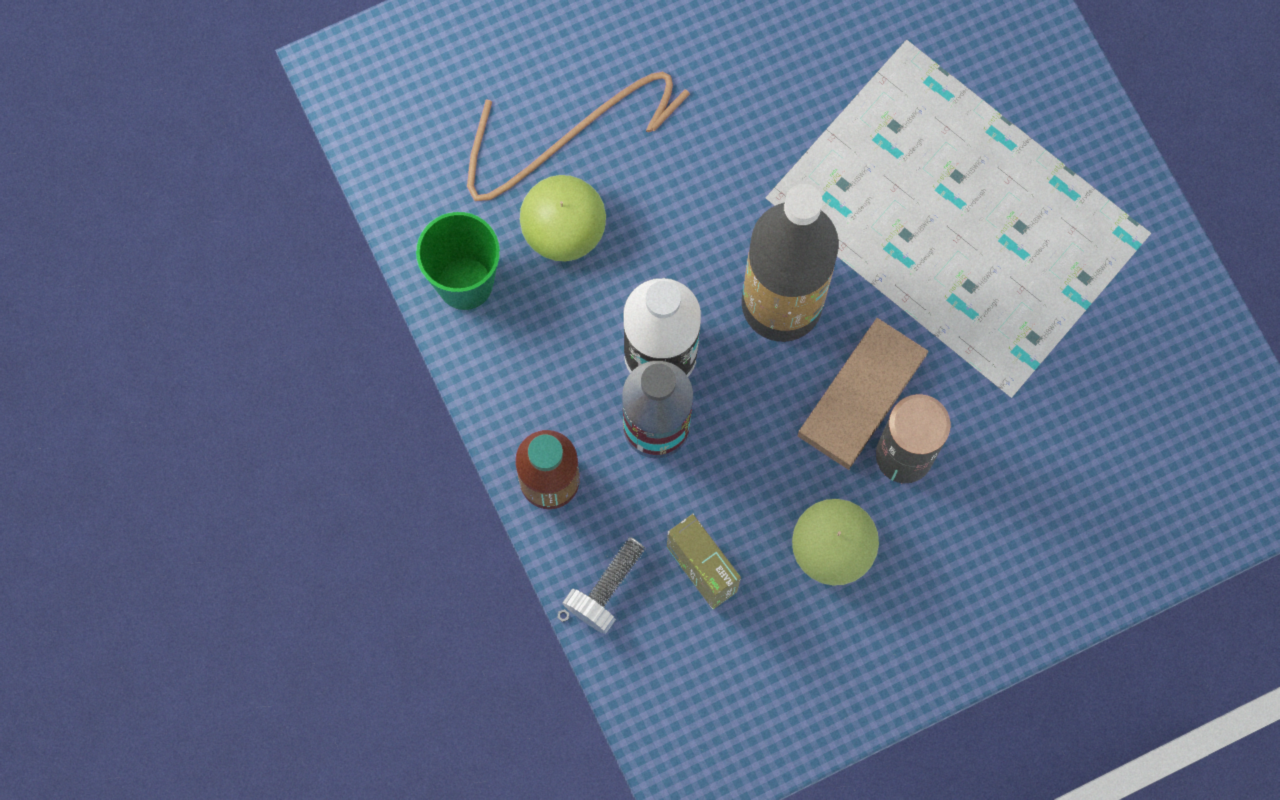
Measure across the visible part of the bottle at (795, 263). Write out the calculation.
Physical size ~ 7.3 cm
Edge pixels: (748, 254), (832, 270)
Size in the image = sqrt((832 - 748)**2 + (270 - 254)**2) = 86 px
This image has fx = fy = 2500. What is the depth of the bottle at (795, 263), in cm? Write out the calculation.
Depth = focal length * physical size / size in the image = 2500 * 7.3 / 86 = 212.2 cm
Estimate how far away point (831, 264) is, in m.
2.143
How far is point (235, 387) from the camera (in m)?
3.263
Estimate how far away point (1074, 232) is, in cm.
234.8
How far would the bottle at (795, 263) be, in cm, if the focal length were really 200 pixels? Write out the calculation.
Depth = focal length * physical size / size in the image = 200 * 7.3 / 86 = 17.0 cm
